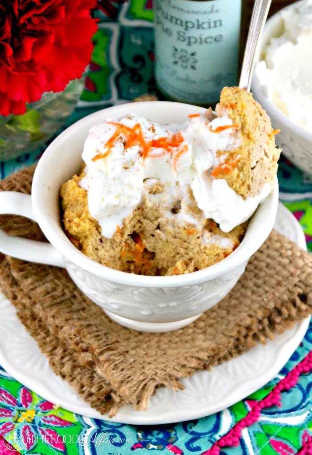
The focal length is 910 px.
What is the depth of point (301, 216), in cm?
46.2
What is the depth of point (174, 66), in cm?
46.8
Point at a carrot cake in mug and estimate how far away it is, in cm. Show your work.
Location: (171, 187)
Edges: (69, 236), (273, 138)
Apparent size = sqrt((273 - 69)^2 + (236 - 138)^2) = 226 px
Physical size ≈ 9.0 cm
Distance = focal length * physical size / apparent size = 910 * 9.0 / 226 = 36.2 cm
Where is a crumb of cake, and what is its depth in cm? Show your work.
Location: (252, 147)
Edges: (241, 88), (253, 195)
Apparent size = sqrt((253 - 241)^2 + (195 - 88)^2) = 108 px
Physical size ≈ 4.2 cm
Distance = focal length * physical size / apparent size = 910 * 4.2 / 108 = 35.4 cm
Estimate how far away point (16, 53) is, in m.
0.370
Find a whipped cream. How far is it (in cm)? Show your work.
Location: (163, 162)
Edges: (85, 162), (269, 187)
Apparent size = sqrt((269 - 85)^2 + (187 - 162)^2) = 186 px
Physical size ≈ 7.3 cm
Distance = focal length * physical size / apparent size = 910 * 7.3 / 186 = 35.7 cm
